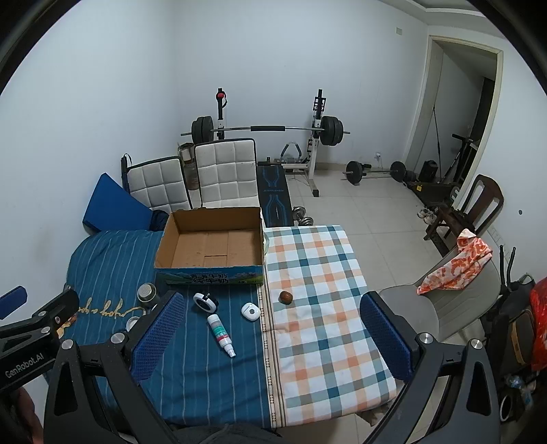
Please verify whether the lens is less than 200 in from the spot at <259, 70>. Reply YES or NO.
YES
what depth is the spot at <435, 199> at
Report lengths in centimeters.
About 221.7 cm
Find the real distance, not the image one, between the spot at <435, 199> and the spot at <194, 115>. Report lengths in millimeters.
About 3216 mm
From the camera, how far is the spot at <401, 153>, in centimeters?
About 250.9 cm
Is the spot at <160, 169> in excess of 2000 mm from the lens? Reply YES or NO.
NO
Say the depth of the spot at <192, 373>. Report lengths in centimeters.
About 44.2 cm
